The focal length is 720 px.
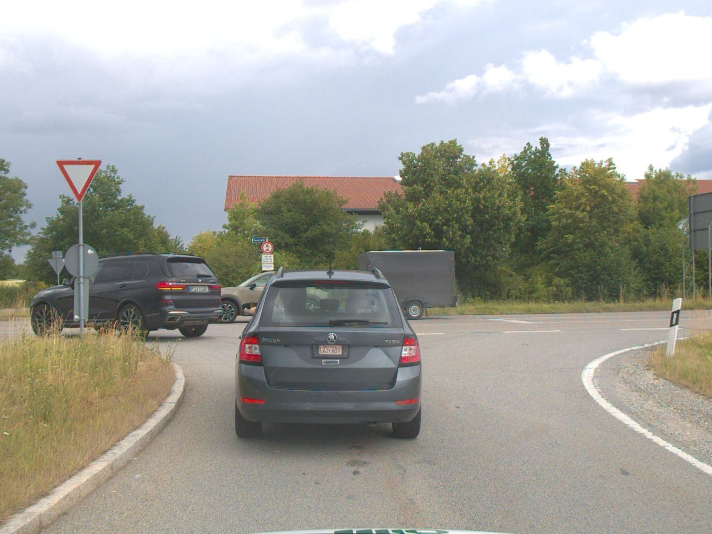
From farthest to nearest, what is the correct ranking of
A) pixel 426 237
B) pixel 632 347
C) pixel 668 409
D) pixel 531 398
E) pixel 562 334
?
pixel 426 237 > pixel 562 334 > pixel 632 347 > pixel 531 398 > pixel 668 409

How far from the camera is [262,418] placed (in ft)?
18.4

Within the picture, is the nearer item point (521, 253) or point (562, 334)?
point (562, 334)

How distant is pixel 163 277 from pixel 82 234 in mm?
37302

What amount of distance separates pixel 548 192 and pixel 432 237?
495 inches

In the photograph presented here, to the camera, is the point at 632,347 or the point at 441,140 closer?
the point at 632,347

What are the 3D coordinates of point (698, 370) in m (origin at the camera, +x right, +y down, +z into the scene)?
(4.78, 1.37, 10.05)

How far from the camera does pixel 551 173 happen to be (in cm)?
4406

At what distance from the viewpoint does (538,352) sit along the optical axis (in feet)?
41.7

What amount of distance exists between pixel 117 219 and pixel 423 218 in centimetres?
2283

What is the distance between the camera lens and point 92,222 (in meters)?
48.4

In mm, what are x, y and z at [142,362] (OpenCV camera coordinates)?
(-2657, 1137, 8927)

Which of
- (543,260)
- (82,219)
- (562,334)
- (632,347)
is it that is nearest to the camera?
(632,347)

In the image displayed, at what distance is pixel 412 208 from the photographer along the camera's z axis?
35.8 meters

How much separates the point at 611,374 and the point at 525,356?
6.58ft

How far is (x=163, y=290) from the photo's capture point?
14.9 metres

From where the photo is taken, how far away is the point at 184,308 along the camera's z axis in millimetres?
14882

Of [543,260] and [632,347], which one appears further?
[543,260]

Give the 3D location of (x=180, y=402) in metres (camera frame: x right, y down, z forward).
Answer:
(-1.81, 1.33, 7.42)

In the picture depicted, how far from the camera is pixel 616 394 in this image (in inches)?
347

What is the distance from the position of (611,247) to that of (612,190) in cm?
312

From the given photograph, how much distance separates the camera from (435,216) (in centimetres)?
3575

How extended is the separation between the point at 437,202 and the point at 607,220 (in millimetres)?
10281
